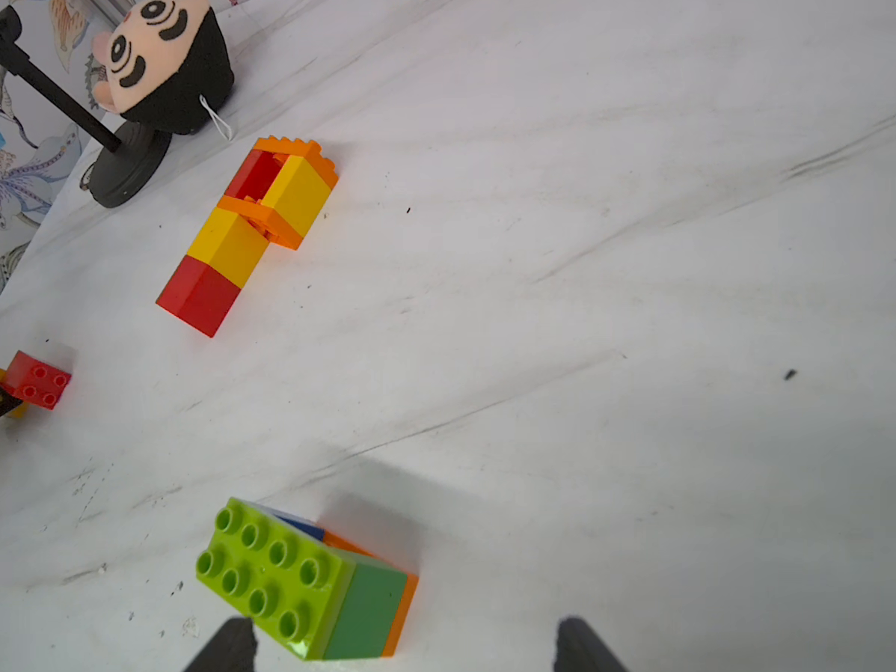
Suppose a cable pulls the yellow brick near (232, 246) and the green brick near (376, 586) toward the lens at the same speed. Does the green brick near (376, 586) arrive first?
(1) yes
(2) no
(1) yes
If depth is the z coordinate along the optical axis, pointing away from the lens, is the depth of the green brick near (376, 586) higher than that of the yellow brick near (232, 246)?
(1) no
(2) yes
(1) no
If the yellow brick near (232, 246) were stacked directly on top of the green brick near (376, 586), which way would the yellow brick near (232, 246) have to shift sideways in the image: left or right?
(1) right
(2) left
(1) right
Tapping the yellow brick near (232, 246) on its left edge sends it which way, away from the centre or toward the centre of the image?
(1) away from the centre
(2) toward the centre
(2) toward the centre
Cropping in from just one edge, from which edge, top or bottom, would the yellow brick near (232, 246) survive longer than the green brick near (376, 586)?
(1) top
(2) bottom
(2) bottom
